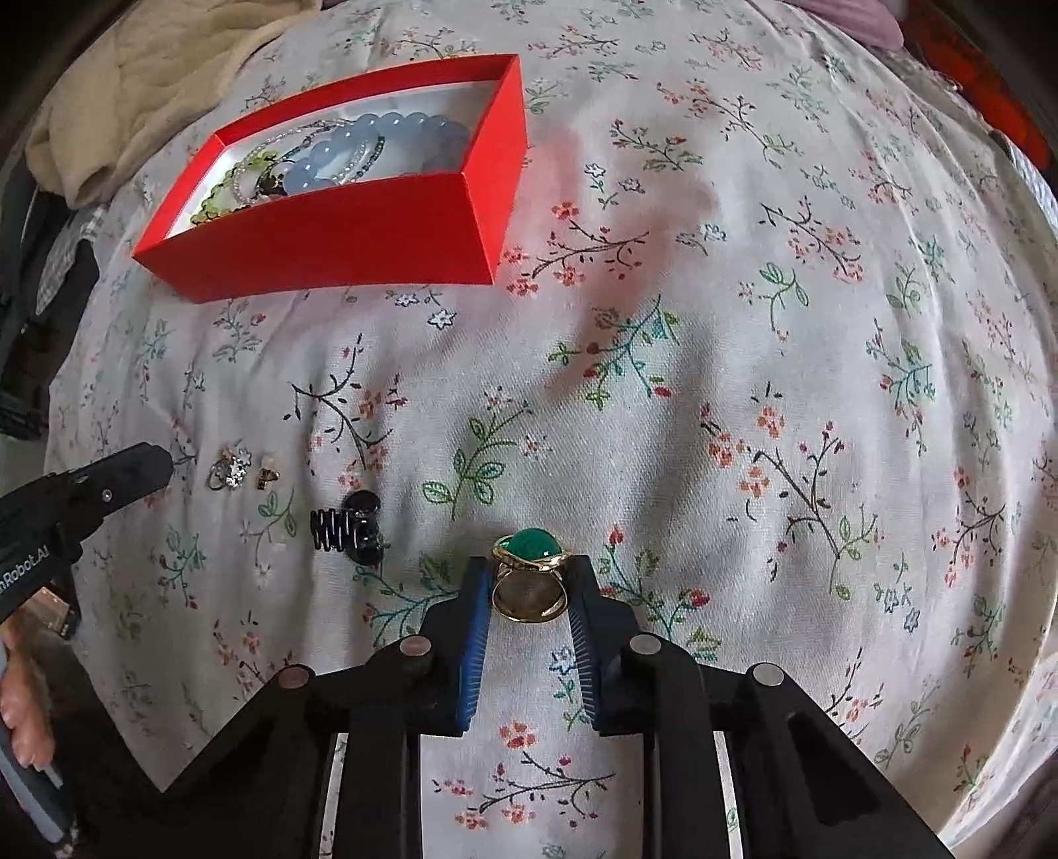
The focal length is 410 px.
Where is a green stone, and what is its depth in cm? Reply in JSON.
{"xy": [530, 544], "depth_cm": 11.6}
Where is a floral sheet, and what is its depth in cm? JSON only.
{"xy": [758, 353], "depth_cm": 11.7}
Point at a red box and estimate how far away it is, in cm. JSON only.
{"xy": [428, 228], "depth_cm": 11.1}
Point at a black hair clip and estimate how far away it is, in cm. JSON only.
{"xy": [347, 529], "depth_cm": 12.0}
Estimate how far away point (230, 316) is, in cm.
15.1
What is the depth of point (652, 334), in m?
0.122
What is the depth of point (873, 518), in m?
0.108
